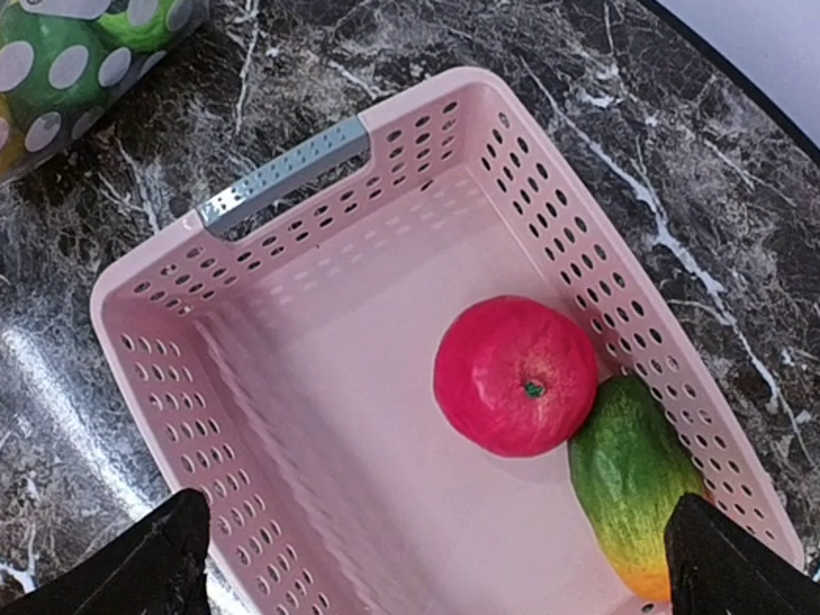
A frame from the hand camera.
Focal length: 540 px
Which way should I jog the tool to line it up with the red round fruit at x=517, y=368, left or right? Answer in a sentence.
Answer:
The lateral correction needed for the red round fruit at x=517, y=368 is to the right.
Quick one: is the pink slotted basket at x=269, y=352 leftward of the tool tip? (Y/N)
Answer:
Y
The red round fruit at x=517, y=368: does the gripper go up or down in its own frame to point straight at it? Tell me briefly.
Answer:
It's down in the gripper's frame.
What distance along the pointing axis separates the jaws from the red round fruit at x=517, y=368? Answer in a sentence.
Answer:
The axial distance from the jaws to the red round fruit at x=517, y=368 is 11.2 cm.
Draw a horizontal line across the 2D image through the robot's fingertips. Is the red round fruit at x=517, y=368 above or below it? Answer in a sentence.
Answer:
In the 2D image, the red round fruit at x=517, y=368 is above the robot's fingertips.
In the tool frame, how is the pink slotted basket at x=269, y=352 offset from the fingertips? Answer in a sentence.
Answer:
Move 9.1 cm to the left, 7.6 cm down and 16.3 cm forward.
